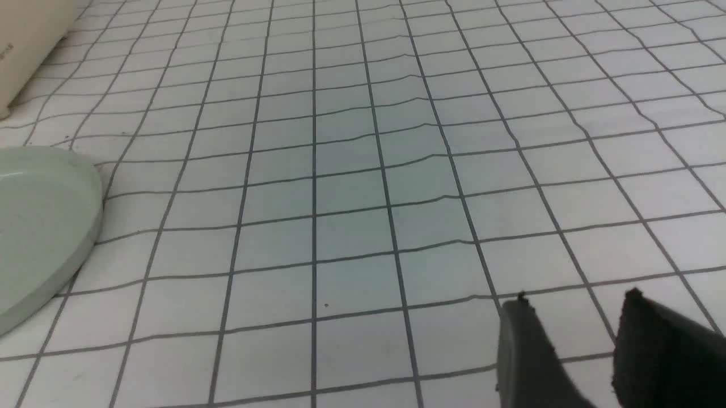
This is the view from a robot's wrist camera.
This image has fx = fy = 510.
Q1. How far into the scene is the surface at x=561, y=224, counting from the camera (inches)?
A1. I'd say 12 in.

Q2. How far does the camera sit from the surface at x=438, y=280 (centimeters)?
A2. The camera is 27 cm from the surface at x=438, y=280.

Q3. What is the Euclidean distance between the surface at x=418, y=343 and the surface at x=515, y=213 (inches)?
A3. Approximately 4 in.

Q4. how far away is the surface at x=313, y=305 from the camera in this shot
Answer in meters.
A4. Around 0.27 m.

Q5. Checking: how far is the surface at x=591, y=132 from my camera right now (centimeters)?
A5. The surface at x=591, y=132 sits about 35 cm away.

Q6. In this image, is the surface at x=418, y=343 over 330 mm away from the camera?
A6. No.

